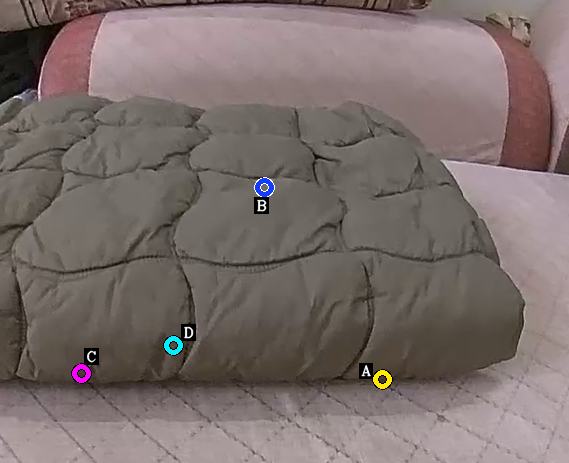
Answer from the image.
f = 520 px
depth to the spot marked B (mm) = 337
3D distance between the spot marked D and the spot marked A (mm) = 135
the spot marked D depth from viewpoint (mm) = 264
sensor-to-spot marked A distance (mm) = 314
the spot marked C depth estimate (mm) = 264
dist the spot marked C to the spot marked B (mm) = 161
